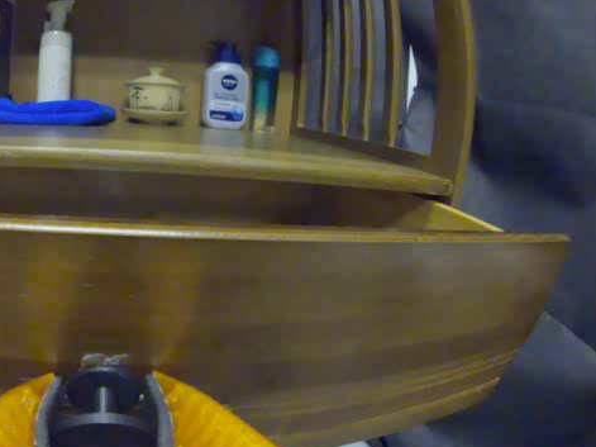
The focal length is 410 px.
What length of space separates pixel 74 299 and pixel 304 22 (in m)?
0.575

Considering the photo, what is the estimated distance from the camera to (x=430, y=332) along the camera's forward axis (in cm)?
19.1

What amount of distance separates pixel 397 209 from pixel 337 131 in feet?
0.689

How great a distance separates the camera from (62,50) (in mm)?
411

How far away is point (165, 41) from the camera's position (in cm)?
50.5

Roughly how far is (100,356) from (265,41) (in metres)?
0.575

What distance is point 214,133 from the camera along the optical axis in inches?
16.91

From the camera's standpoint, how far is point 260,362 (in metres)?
0.152

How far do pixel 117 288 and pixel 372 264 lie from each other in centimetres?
9.4

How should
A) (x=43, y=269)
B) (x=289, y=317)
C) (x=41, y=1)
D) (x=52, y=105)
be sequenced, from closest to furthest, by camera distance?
(x=43, y=269) → (x=289, y=317) → (x=52, y=105) → (x=41, y=1)

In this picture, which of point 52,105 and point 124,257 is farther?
point 52,105

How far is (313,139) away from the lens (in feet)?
1.806

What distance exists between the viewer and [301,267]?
5.60 inches

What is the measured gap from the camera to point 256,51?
55.3 cm

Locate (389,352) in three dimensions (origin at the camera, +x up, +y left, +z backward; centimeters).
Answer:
(-6.7, -4.9, -18.2)

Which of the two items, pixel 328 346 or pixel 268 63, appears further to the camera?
pixel 268 63

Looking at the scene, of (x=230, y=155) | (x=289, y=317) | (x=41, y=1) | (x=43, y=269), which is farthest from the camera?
(x=41, y=1)

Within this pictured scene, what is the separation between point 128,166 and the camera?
0.704 feet

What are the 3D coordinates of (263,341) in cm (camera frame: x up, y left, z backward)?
(-5.0, 1.0, -14.8)

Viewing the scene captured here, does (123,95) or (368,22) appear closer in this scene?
(368,22)

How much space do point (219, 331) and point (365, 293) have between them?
60 millimetres

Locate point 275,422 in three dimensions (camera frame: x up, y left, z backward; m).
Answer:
(-0.104, 0.001, -0.170)

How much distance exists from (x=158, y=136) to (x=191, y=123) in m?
0.226
